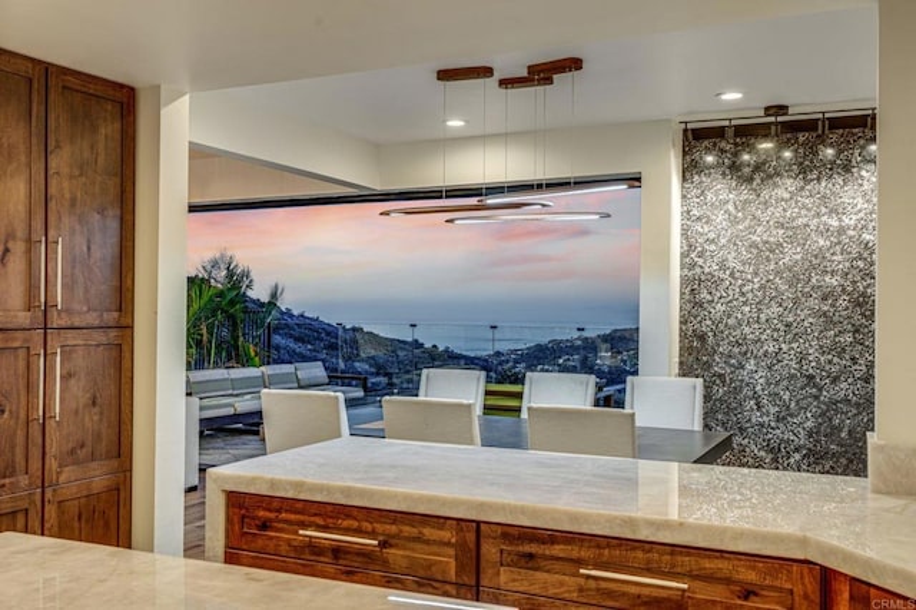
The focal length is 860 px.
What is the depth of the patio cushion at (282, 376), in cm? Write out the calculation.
Opposite edges: (263, 376), (297, 376)
True size ~ 33.4 cm
Size in pixels = 297 - 263 = 34 px
Distance = focal length * true size / size in pixels = 860 * 33.4 / 34 = 844.8 cm
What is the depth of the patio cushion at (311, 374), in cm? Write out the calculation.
Opposite edges: (295, 374), (327, 375)
True size ~ 32.1 cm
Size in pixels = sqrt((327 - 295)**2 + (375 - 374)**2) = 32 px
Distance = focal length * true size / size in pixels = 860 * 32.1 / 32 = 862.7 cm
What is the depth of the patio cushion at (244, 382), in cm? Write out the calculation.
Opposite edges: (230, 380), (263, 380)
True size ~ 32.2 cm
Size in pixels = 263 - 230 = 33 px
Distance = focal length * true size / size in pixels = 860 * 32.2 / 33 = 839.2 cm
